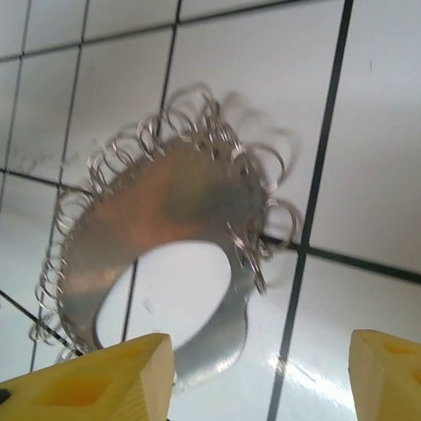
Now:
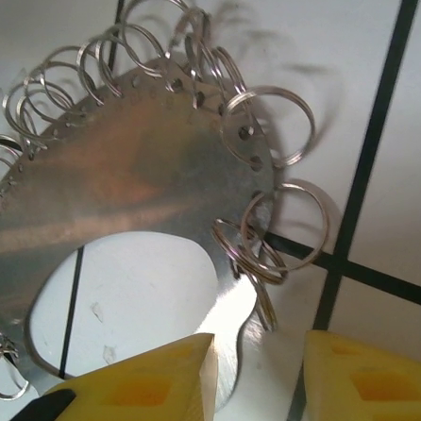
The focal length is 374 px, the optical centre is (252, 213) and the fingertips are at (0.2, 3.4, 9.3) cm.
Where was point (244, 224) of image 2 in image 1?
[245, 229]
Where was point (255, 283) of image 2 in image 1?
[254, 267]
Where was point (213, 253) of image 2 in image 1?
[227, 250]
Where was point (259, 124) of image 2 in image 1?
[252, 165]
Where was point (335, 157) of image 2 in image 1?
[298, 183]
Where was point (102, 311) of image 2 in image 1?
[151, 305]
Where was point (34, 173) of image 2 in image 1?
[103, 211]
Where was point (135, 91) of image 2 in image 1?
[174, 150]
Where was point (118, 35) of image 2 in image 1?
[163, 116]
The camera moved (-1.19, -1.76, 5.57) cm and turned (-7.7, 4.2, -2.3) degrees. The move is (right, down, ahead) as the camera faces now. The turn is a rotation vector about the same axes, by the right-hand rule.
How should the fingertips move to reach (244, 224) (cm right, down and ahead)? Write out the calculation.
Same point in image 1: (245, 229)
Lens distortion: small
With the camera's turn undone = (245, 229) rotated by (7.7, -4.2, 2.3) degrees = (218, 178)
Shift in y = 178 - 224 = -46 px
Pixels from centre = 178 - 213 = -35 px
Depth = (focal length * move down - pixels from centre * move ahead) / shift = (374 * (-1.76) - (-35) * 5.57) / (-46) = (-658.24 - (-194.95)) / (-46) = -463.29 / (-46) = 10.1 cm
Right of the camera = (x - centre x) * depth / focal length = (244 - 252) * 10.1 / 374 = -0.2 cm
Down from the camera = (y - centre y) * depth / focal length = (224 - 213) * 10.1 / 374 = 0.3 cm
Offset = (right, down, depth) - fingertips = (-0.2, 0.3, 10.1) - (0.2, 3.4, 9.3) = (-0.4, -3.1, 0.8) cm
Would closing now pinch that exact spot? no
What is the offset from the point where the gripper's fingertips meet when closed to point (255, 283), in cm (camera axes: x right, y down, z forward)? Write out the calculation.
Same point in image 1: (254, 267)
Lens distortion: small
With the camera's turn undone = (254, 267) rotated by (7.7, -4.2, 2.3) degrees = (225, 216)
Shift in y = 216 - 283 = -67 px
Pixels from centre = 216 - 213 = 3 px
Depth = (focal length * move down - pixels from centre * move ahead) / shift = (374 * (-1.76) - 3 * 5.57) / (-67) = (-658.24 - 16.71) / (-67) = -674.95 / (-67) = 10.1 cm
Right of the camera = (x - centre x) * depth / focal length = (255 - 252) * 10.1 / 374 = 0.1 cm
Down from the camera = (y - centre y) * depth / focal length = (283 - 213) * 10.1 / 374 = 1.9 cm
Offset = (right, down, depth) - fingertips = (0.1, 1.9, 10.1) - (0.2, 3.4, 9.3) = (-0.1, -1.5, 0.8) cm
Would closing now pinch that exact spot? maybe
